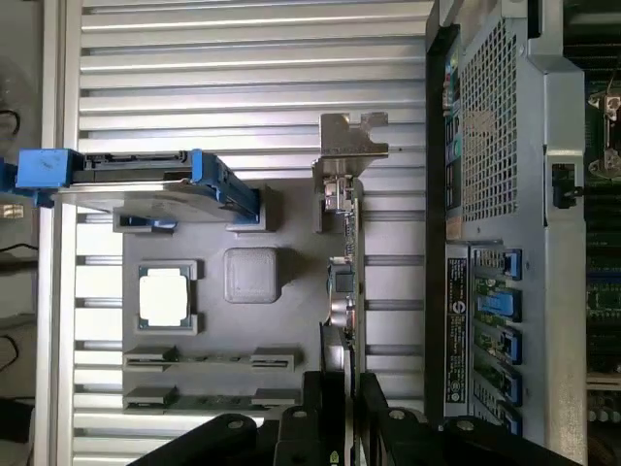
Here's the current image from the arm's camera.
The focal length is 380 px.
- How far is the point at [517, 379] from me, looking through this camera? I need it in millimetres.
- The depth is 185 millimetres.
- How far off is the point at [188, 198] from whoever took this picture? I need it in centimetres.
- Around 22.1 centimetres.
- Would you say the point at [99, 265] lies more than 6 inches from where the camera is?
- yes
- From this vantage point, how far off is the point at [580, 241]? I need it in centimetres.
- It's 16.3 centimetres away.
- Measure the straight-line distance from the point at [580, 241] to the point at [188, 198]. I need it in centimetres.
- About 19.7 centimetres, straight-line.
